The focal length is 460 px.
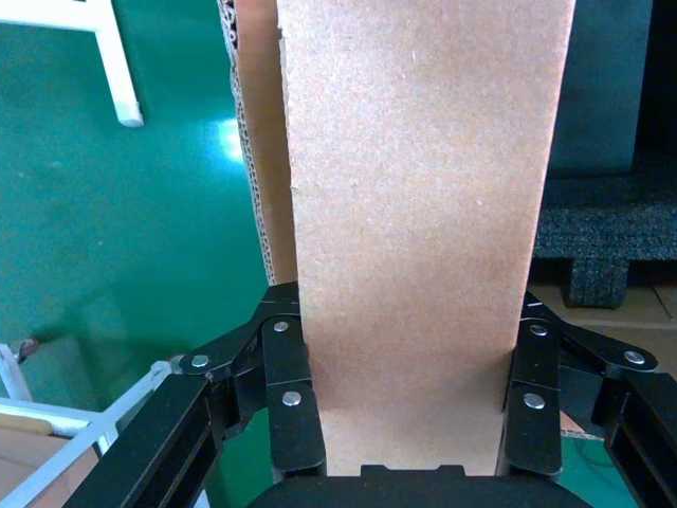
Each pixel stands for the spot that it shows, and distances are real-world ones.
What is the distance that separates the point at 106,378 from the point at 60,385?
27.7 cm

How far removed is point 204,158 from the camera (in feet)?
4.079

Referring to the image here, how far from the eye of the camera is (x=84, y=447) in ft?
3.518

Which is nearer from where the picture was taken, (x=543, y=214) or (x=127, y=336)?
(x=543, y=214)

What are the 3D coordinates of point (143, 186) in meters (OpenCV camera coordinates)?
(-0.563, -0.194, 1.344)

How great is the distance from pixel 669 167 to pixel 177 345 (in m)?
1.509

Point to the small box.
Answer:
(419, 211)

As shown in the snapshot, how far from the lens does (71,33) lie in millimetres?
1214

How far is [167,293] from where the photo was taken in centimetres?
149.5

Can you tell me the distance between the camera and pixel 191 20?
1102mm

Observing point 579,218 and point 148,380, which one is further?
point 148,380

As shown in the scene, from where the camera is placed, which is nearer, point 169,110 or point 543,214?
point 543,214

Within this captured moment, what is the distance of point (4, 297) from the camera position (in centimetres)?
177.3

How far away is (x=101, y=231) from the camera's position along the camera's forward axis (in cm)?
147.0

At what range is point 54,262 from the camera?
160.3 cm

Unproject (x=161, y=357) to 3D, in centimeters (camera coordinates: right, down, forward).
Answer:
(-62.5, 36.5, 163.5)

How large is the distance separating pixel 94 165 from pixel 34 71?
0.947 feet

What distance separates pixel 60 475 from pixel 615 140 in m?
1.211
